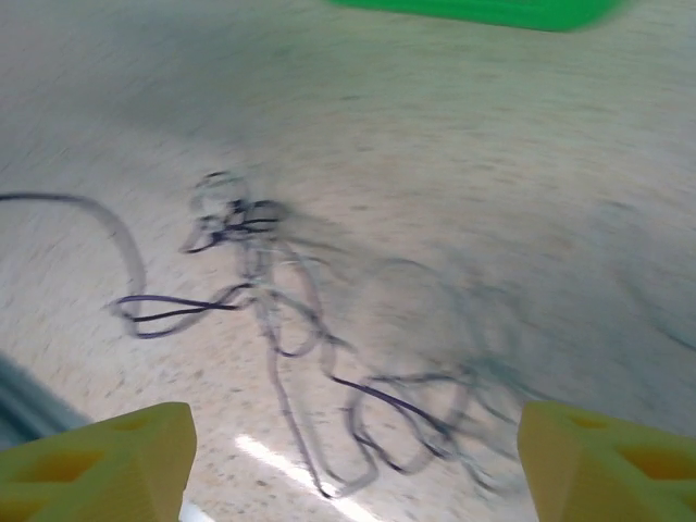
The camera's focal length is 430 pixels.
### how far is the surface at 302,499 from the surface at 507,370 in real life
In centimetres, please. Just the number.
11.9

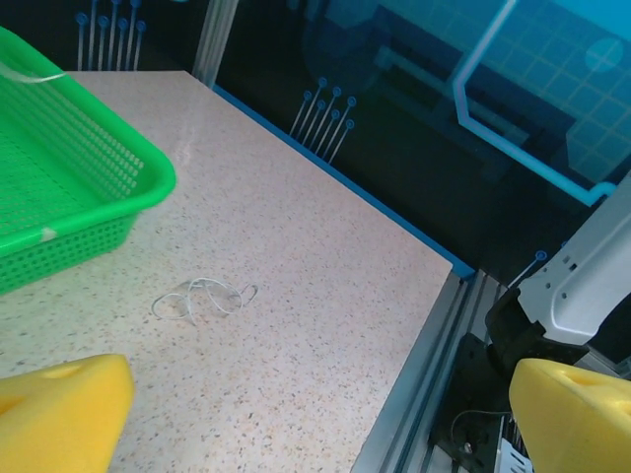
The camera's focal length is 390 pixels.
### how far is the surface at 216,332 from the surface at 614,23 in real life
In centimetres, please. Just the number.
65.7

